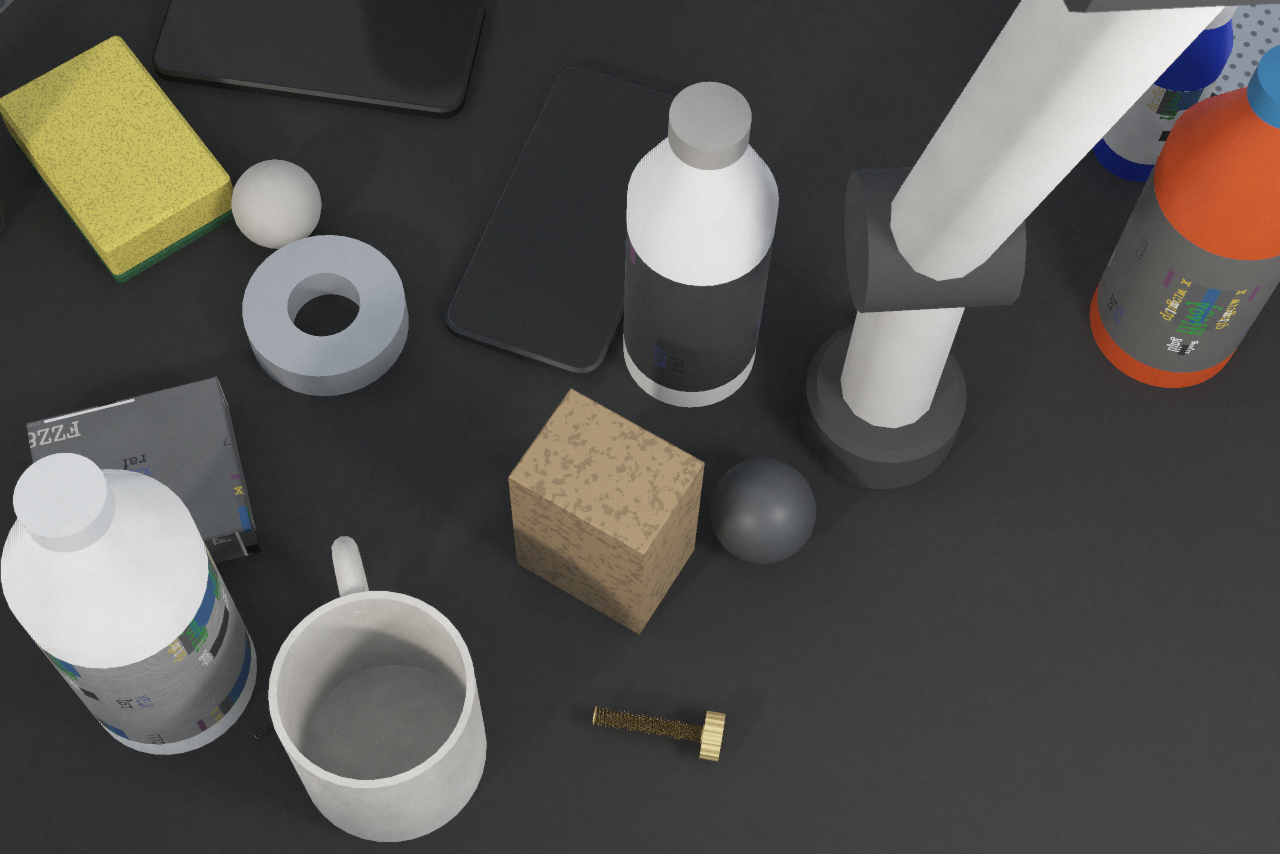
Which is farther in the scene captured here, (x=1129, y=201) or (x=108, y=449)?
(x=1129, y=201)

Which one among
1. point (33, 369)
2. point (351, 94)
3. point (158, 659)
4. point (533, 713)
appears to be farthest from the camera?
point (351, 94)

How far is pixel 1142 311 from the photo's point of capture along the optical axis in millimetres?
810

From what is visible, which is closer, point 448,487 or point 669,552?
point 669,552

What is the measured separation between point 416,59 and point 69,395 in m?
0.23

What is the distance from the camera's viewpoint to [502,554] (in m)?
0.81

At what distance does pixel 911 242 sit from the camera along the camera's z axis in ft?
2.16

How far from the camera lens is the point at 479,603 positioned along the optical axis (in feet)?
2.62

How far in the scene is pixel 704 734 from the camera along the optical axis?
0.76 meters

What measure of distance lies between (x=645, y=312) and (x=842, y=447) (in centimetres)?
10.1

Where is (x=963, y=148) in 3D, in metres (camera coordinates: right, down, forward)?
(0.095, -0.082, 0.561)

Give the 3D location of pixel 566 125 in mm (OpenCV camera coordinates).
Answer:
(-34, -141, 895)

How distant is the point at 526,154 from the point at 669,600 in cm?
22.7

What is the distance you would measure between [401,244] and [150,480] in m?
0.23

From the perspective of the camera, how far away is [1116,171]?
0.90 m

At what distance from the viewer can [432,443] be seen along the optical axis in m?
0.83

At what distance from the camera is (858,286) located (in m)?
0.70
